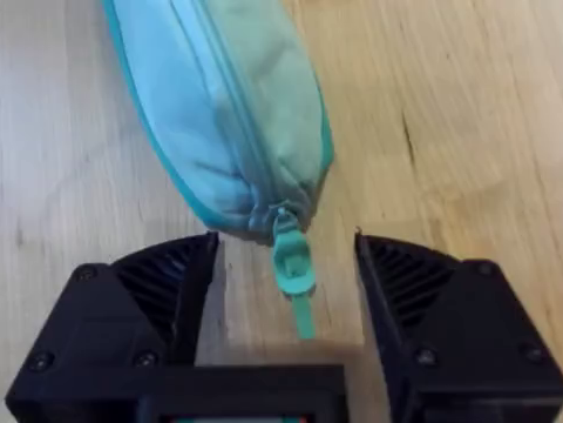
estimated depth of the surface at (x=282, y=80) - 165 millimetres
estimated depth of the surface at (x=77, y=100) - 238 millimetres
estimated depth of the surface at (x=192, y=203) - 212 millimetres
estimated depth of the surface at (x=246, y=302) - 215 millimetres
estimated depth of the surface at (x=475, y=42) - 248 millimetres
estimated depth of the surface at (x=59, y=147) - 233 millimetres
